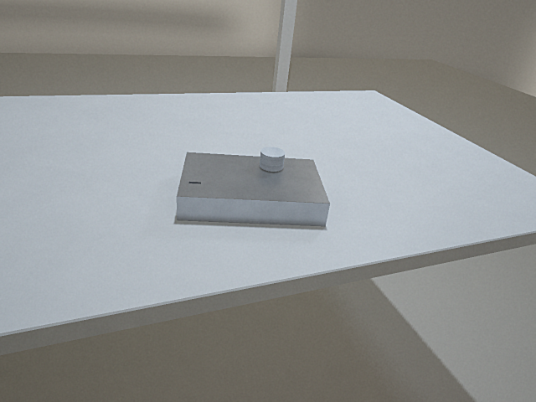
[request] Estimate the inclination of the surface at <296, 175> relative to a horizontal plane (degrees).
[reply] About 0°
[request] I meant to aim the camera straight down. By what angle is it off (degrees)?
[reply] About 59°
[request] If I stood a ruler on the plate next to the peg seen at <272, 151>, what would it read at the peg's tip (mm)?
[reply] About 26 mm
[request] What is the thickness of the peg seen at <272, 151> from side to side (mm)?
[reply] About 40 mm
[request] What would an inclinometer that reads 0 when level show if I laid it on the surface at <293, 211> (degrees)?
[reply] About 90°
